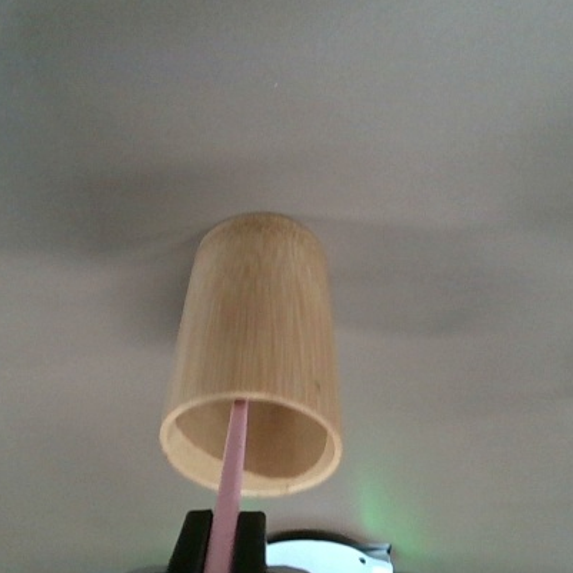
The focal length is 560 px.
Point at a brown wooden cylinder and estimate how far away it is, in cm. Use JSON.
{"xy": [256, 337], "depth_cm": 23.8}
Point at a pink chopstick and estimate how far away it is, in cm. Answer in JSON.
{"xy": [219, 562], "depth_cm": 13.3}
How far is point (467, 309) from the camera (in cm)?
34.8
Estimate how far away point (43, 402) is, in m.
0.432
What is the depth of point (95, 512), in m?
0.564
